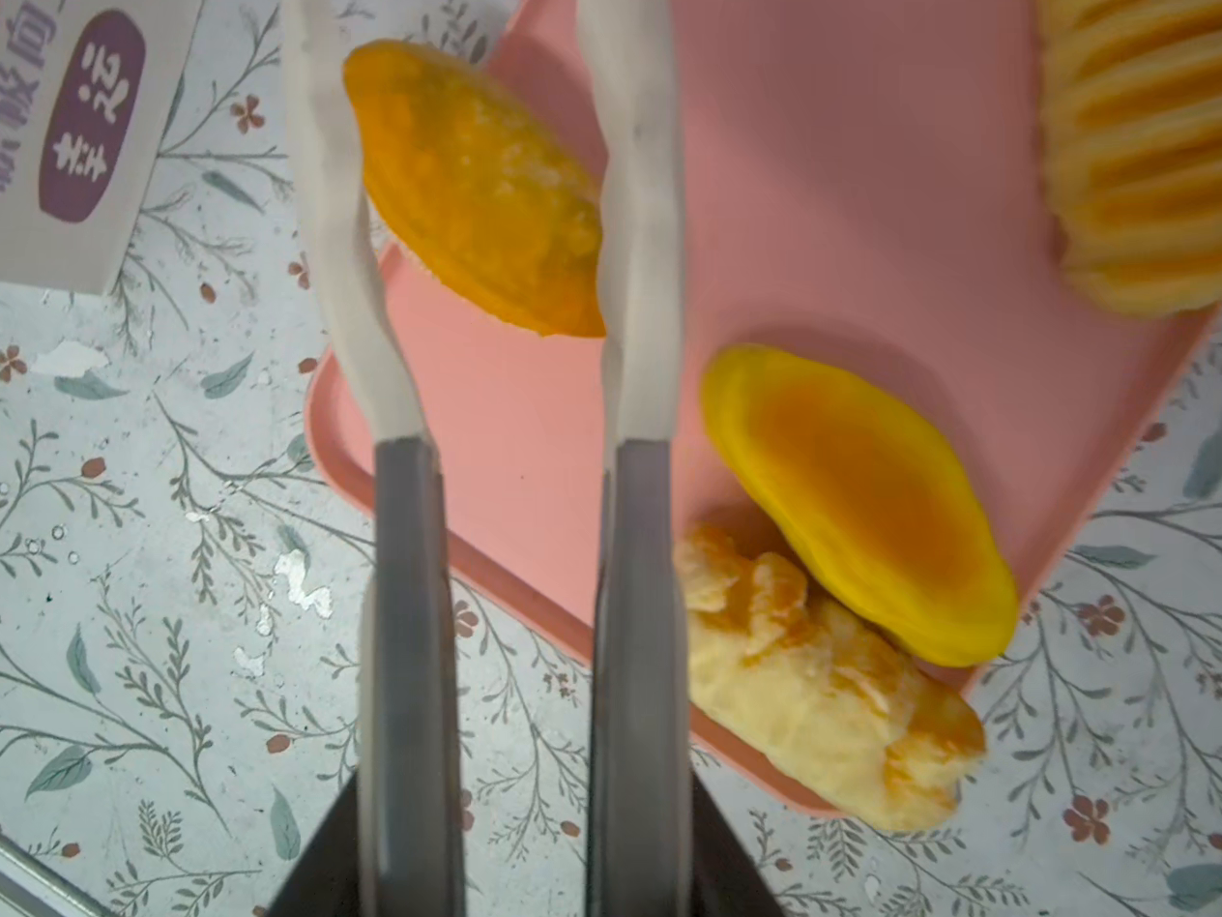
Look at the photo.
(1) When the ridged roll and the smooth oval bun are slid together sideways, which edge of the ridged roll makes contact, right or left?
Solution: left
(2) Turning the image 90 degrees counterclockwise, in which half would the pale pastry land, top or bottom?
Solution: top
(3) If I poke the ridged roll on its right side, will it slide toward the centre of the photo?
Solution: yes
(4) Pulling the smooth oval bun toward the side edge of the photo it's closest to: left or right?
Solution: right
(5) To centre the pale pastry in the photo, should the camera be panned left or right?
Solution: right
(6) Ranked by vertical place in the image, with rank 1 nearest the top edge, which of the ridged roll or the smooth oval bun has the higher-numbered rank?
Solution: the smooth oval bun
